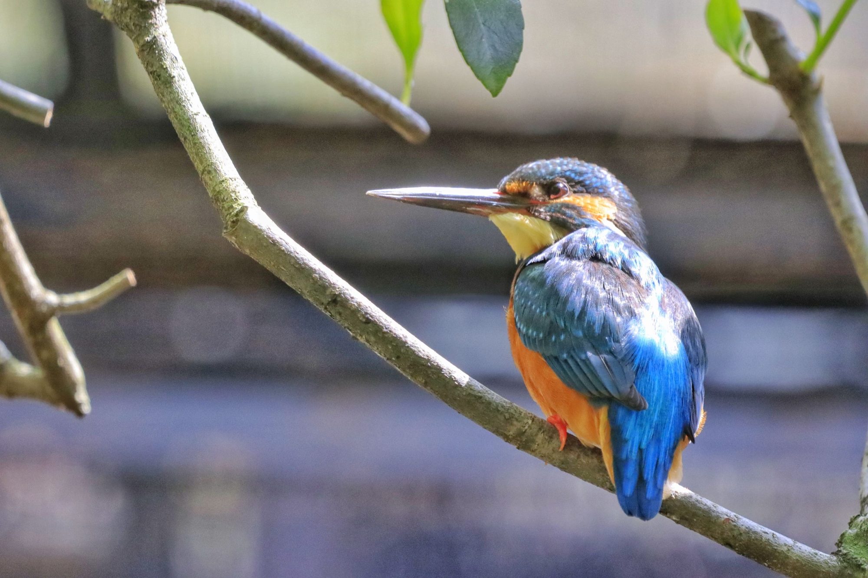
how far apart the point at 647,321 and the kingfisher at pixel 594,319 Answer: ~1.5 cm
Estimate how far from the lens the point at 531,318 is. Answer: ~35.6 cm
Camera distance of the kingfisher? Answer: ~34.2 cm
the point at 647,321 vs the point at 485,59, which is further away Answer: the point at 647,321
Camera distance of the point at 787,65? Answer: ~35.6 cm
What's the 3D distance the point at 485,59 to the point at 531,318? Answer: ~10.0 cm
